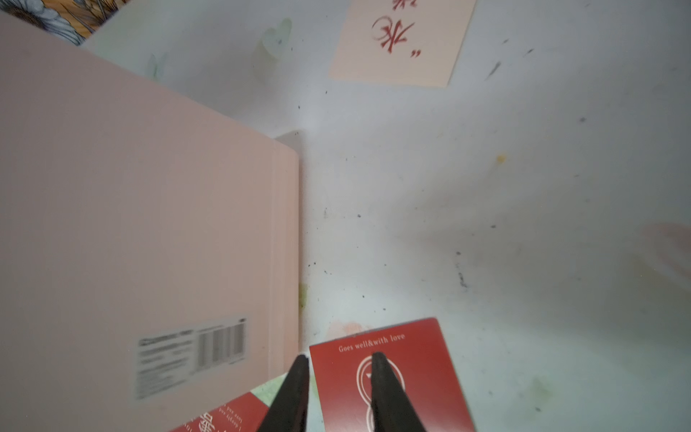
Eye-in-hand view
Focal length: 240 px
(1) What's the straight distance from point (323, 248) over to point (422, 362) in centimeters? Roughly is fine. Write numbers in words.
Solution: Nine centimetres
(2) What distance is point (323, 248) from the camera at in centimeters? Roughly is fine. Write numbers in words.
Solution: Eighteen centimetres
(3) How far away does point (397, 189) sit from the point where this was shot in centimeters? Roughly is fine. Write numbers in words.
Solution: Sixteen centimetres
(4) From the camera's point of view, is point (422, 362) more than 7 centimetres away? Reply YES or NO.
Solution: YES
